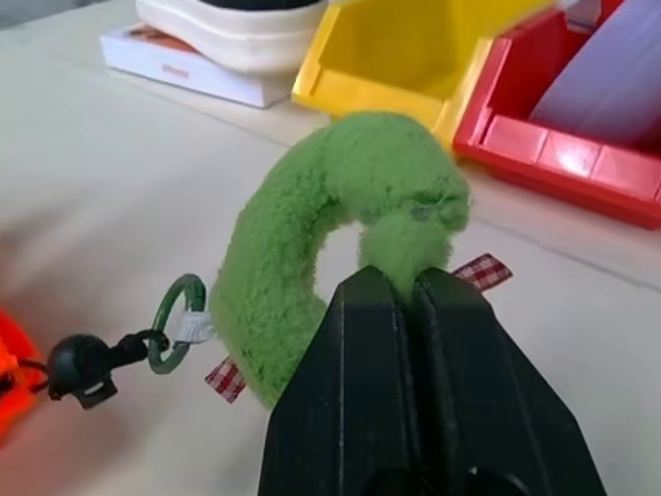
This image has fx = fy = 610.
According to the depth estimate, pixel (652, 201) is 28.2 centimeters from the camera.
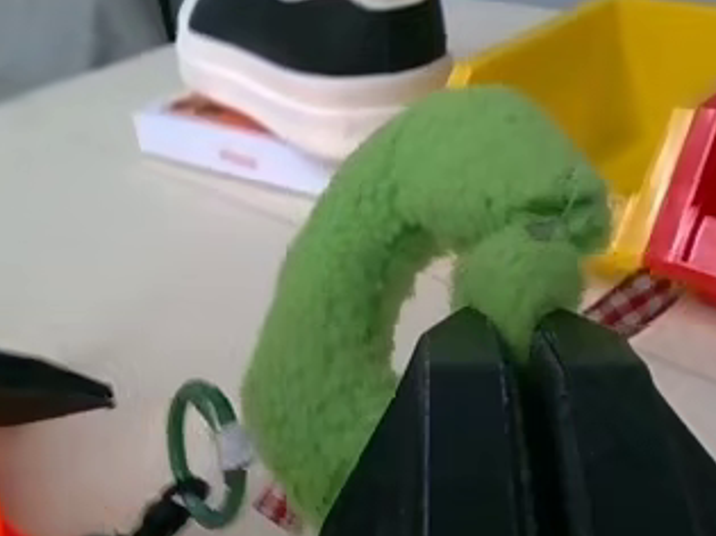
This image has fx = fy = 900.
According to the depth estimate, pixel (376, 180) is 11.8 centimeters from the camera.
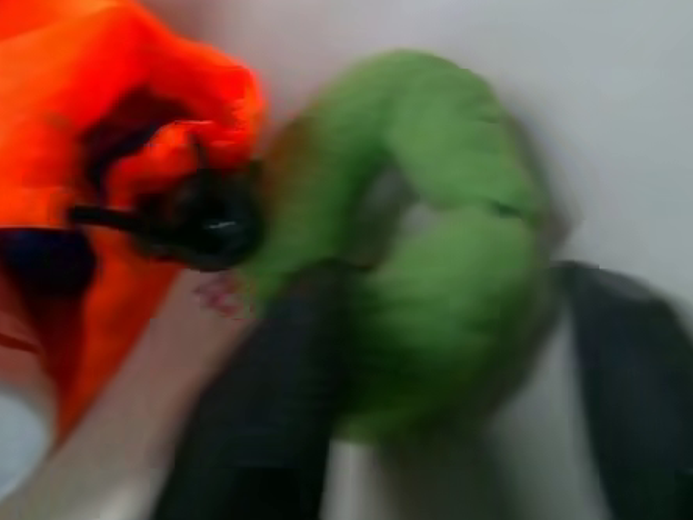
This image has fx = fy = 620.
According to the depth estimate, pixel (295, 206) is 10.6 centimeters from the camera.
